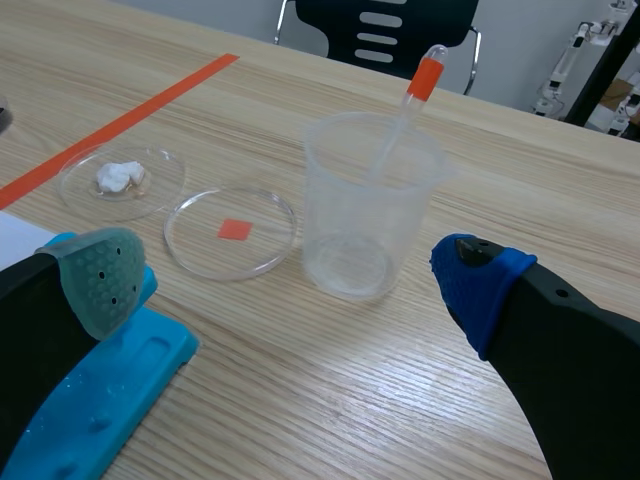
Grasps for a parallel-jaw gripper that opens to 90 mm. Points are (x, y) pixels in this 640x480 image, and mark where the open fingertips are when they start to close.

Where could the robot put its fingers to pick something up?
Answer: [[96, 212], [148, 157]]

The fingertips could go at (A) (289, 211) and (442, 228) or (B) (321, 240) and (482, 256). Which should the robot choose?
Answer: A

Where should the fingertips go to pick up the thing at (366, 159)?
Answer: [[287, 170], [456, 181]]

